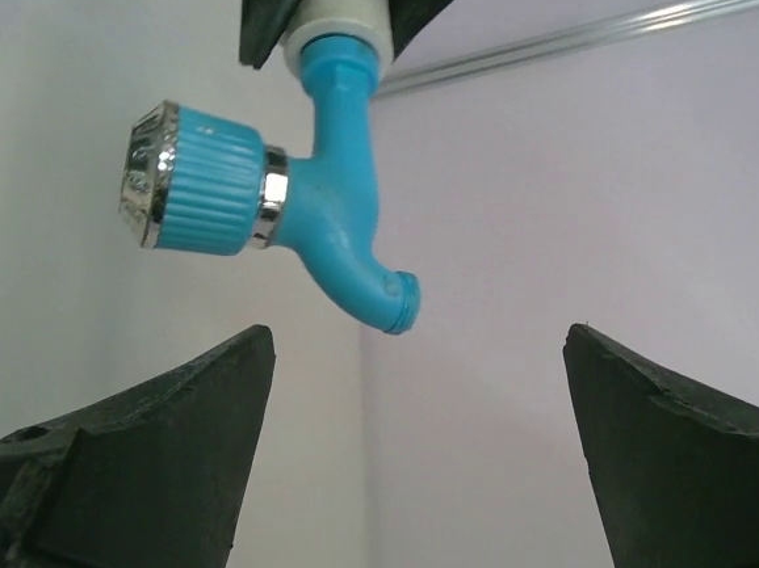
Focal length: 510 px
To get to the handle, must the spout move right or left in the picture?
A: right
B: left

B: left

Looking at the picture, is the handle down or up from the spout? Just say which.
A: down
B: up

B: up

